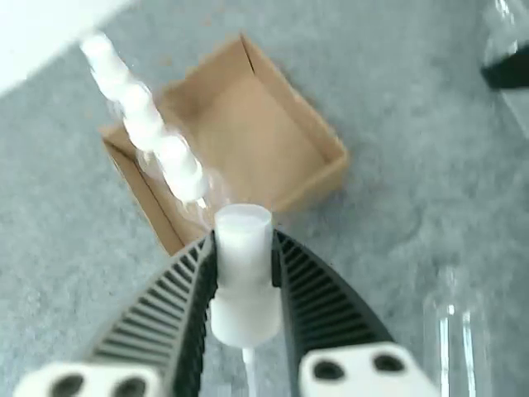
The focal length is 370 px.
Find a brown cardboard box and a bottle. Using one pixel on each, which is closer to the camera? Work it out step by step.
Brown cardboard box: pixel (254, 130), depth ≈ 34.8 cm
Bottle: pixel (456, 328), depth ≈ 26.7 cm
Comparison: 26.7 < 34.8
Closer to the camera: bottle
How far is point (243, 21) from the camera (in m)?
0.38
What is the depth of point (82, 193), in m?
0.37
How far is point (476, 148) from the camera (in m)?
0.29
